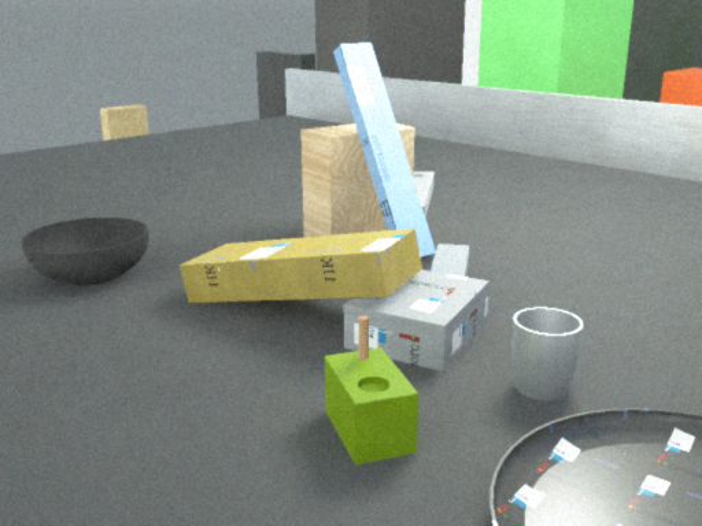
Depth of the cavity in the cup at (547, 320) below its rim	4.9 centimeters
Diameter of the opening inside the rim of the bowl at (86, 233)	12.0 centimeters
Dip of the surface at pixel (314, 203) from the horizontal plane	90 degrees
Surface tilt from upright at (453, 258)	90 degrees
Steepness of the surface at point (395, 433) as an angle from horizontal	90 degrees
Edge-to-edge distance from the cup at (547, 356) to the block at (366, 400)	9.6 centimeters
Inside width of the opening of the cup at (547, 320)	4.5 centimeters
